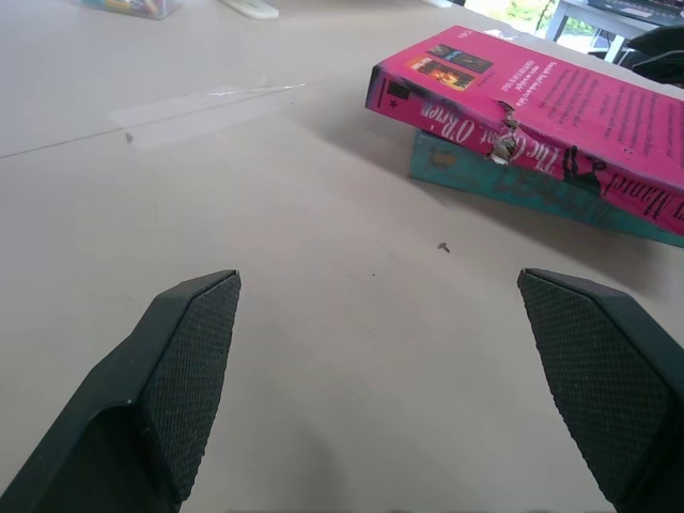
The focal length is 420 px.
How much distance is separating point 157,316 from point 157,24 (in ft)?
1.40

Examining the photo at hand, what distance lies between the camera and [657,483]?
6.0 centimetres

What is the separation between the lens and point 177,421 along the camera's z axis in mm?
66

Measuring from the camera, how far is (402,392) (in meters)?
0.15

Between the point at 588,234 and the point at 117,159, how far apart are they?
0.28m

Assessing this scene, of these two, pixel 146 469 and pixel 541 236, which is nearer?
pixel 146 469

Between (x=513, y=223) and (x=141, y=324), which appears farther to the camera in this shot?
(x=513, y=223)

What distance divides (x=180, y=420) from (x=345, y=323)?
107mm

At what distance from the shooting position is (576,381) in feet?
0.26

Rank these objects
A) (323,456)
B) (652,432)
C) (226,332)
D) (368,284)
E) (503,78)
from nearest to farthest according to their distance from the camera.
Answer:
(652,432) < (226,332) < (323,456) < (368,284) < (503,78)

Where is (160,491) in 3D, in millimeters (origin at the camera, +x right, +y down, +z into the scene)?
(-28, 37, 66)

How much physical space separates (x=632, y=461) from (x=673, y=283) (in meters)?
0.23

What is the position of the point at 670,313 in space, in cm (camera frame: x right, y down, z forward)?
(17.5, 3.0, 22.0)

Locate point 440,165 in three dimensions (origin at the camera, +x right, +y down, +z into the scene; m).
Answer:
(0.062, -0.058, 0.264)

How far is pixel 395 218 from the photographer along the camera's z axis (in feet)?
0.77

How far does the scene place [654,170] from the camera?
0.737 feet

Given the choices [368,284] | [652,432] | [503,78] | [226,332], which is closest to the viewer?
[652,432]

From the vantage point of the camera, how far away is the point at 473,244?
23.1 centimetres

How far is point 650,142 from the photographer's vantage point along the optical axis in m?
0.25

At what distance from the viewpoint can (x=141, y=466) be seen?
6.1 cm

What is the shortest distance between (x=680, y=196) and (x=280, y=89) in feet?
0.90

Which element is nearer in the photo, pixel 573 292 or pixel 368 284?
pixel 573 292

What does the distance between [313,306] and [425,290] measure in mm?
54
